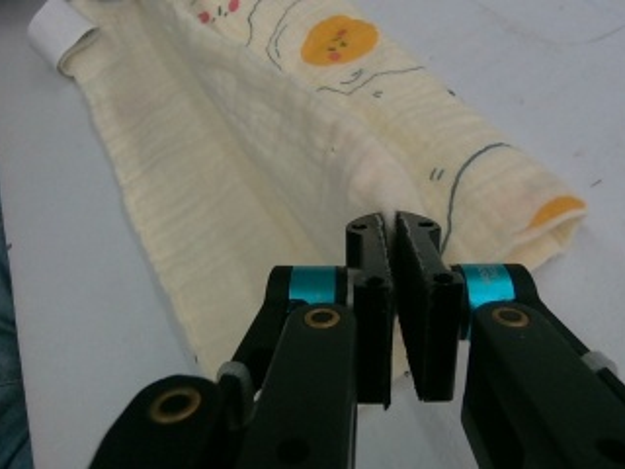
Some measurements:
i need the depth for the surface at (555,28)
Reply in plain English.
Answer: 7.3 inches.
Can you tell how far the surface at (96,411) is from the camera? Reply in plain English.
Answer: 6.0 inches, roughly.
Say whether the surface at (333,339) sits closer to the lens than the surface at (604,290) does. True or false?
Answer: True.
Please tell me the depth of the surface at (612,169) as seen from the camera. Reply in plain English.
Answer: Estimated at 5.7 inches.
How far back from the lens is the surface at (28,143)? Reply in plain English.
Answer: Estimated at 9.4 inches.
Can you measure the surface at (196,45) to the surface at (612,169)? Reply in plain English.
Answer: That's roughly 7.6 inches.
